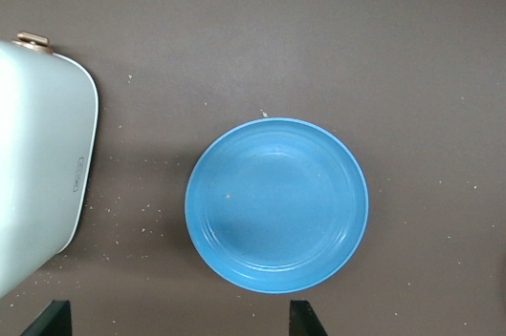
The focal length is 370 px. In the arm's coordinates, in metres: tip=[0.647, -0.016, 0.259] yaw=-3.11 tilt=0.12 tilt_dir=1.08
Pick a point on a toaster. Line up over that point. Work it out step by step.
Toaster: at (5, 111)
Where the gripper would land: (209, 181)
Error right in the image ~ -0.138 m
Error up in the image ~ 0.085 m
Image right, in the arm's axes = (cos(yaw), sin(yaw)) = (cos(-3.11), sin(-3.11)) = (-1.000, -0.032)
Image up, in the arm's axes = (-sin(yaw), cos(yaw)) = (0.032, -1.000)
Move = error right * image right + error up * image up = -0.138 * (-1.000, -0.032) + 0.085 * (0.032, -1.000) = (0.141, -0.081) m
Target = tip + move = (0.647, -0.016) + (0.141, -0.081) = (0.788, -0.097) m
Length of the move = sqrt(0.141**2 + (-0.081)**2) = 0.163 m
Already lined up (within 0.02 m)? 0.163 >= 0.02, so no
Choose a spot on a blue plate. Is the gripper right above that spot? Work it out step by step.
Blue plate: at (276, 202)
Where the gripper would land: (209, 181)
Error right in the image ~ 0.077 m
Error up in the image ~ -0.026 m
Image right, in the arm's axes = (cos(yaw), sin(yaw)) = (cos(-3.11), sin(-3.11)) = (-1.000, -0.032)
Image up, in the arm's axes = (-sin(yaw), cos(yaw)) = (0.032, -1.000)
Move = error right * image right + error up * image up = 0.077 * (-1.000, -0.032) + (-0.026) * (0.032, -1.000) = (-0.078, 0.024) m
Target = tip + move = (0.647, -0.016) + (-0.078, 0.024) = (0.569, 0.008) m
Length of the move = sqrt((-0.078)**2 + 0.024**2) = 0.082 m
Lined up (within 0.02 m)? 0.082 >= 0.02, so no
